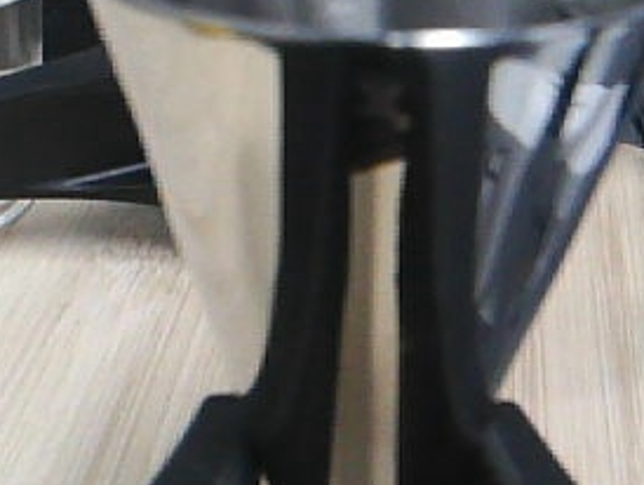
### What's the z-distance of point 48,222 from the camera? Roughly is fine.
Around 27 centimeters.

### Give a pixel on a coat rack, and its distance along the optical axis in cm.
Coat rack not visible.

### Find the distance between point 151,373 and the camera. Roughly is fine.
Around 24 centimeters.

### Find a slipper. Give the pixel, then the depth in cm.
Not in this picture.

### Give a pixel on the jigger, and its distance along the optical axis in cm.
386,57, 7 centimeters

